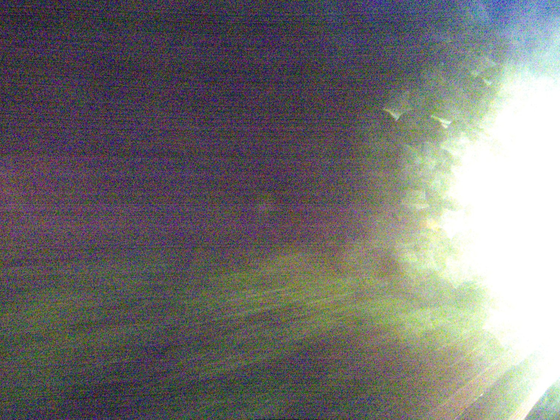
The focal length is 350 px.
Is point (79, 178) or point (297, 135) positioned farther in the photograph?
point (297, 135)

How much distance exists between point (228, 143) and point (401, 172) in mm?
4921

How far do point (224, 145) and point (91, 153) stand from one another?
2.45 metres

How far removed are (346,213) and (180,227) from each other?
3.50 metres

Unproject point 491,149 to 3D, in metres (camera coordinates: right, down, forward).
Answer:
(8.50, -2.33, 13.69)

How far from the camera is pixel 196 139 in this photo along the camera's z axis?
6197mm

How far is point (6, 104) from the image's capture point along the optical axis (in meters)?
4.36

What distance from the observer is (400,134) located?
10.5 meters

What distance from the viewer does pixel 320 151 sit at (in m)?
7.95

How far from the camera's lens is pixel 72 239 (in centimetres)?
347

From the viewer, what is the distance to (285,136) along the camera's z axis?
778cm

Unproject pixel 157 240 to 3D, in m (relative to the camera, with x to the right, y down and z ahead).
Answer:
(-1.42, 0.34, 4.08)

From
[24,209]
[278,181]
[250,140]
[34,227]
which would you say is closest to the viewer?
[34,227]

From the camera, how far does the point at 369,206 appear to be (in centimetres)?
695

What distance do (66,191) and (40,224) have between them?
1.49ft

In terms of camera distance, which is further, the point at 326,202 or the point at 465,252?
the point at 465,252

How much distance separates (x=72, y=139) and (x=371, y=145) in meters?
6.96

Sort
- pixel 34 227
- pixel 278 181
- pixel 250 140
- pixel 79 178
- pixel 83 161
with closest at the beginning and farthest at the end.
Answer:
pixel 34 227 < pixel 79 178 < pixel 83 161 < pixel 278 181 < pixel 250 140

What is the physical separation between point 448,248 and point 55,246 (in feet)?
24.5

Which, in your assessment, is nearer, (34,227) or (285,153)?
(34,227)

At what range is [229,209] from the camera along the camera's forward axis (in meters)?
5.00

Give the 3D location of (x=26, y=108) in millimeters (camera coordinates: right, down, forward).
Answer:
(-3231, -1253, 4507)

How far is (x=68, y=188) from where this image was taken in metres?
3.69
